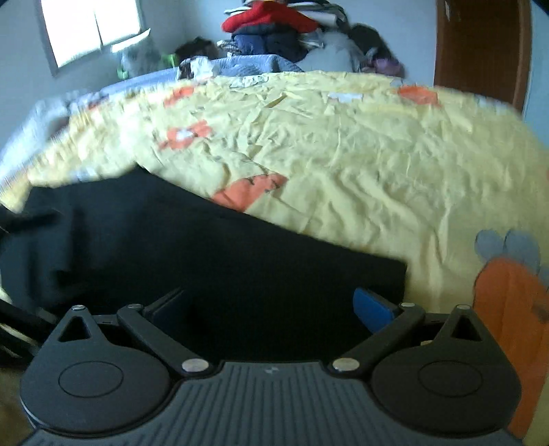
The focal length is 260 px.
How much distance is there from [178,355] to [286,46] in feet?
5.971

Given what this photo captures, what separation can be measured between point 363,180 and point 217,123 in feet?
0.857

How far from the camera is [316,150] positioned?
0.270m

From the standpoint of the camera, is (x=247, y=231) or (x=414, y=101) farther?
(x=414, y=101)

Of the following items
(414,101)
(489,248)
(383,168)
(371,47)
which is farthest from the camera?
(371,47)

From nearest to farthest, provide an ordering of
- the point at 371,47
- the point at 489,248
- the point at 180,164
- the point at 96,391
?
the point at 96,391 → the point at 489,248 → the point at 180,164 → the point at 371,47

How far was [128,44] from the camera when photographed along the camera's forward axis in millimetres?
1521

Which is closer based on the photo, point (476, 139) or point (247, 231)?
point (247, 231)

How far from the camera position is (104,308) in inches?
5.49

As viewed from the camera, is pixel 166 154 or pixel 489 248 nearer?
pixel 489 248

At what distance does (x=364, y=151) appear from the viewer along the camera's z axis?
25.6cm

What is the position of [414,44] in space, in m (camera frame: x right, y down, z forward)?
(1.135, -1.502, 1.416)

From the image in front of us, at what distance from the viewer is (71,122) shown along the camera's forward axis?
2.358 feet

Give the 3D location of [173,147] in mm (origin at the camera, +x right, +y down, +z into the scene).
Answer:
(-146, -122, 339)

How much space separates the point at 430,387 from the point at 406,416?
0.037ft

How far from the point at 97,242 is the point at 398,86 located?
552 millimetres

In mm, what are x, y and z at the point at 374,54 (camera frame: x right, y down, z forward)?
(758, -1328, 1477)

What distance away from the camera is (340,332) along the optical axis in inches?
4.80

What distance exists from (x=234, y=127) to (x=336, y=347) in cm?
32.4

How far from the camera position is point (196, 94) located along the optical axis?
1.775 feet

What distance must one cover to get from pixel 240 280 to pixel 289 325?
4.3 centimetres

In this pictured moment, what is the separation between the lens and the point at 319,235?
18.4 cm

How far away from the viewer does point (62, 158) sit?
0.459 meters
